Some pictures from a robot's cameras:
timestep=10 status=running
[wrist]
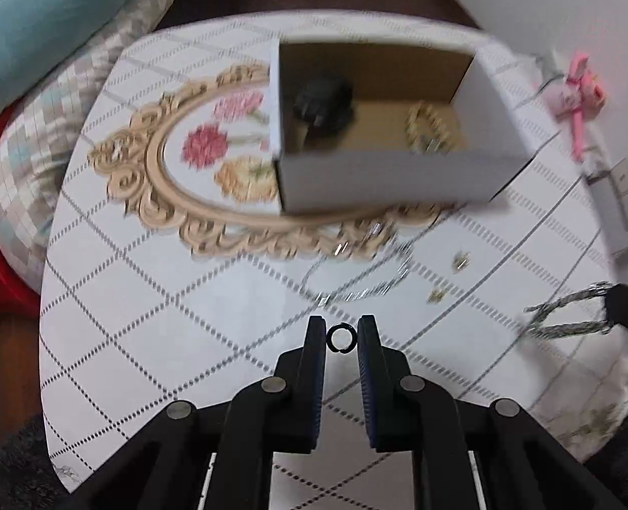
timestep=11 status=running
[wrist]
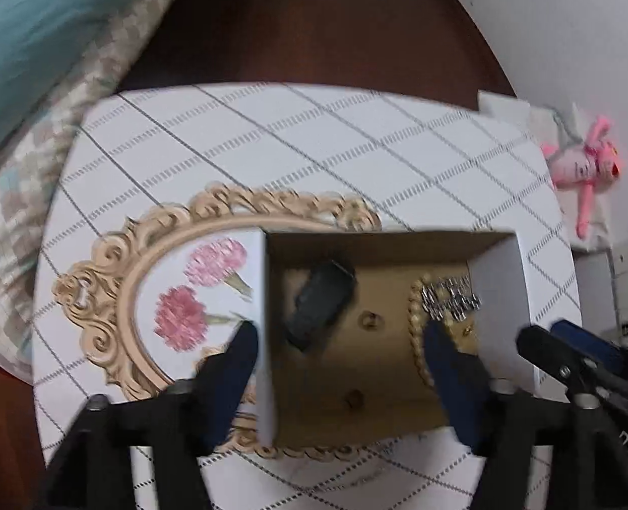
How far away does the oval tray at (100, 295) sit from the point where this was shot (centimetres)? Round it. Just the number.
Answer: 21
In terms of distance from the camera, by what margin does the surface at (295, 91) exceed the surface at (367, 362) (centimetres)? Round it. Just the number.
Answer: 6
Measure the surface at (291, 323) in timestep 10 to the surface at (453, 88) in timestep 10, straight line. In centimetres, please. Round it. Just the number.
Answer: 26
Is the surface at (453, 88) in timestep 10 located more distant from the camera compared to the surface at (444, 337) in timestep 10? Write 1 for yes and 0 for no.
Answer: 1
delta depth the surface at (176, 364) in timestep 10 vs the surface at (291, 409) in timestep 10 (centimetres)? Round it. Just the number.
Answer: 11
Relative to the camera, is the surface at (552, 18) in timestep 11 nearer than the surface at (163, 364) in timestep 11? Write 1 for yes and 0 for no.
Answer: 0
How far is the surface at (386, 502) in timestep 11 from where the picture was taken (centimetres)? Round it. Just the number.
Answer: 19
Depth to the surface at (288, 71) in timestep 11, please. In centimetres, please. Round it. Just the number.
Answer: 84
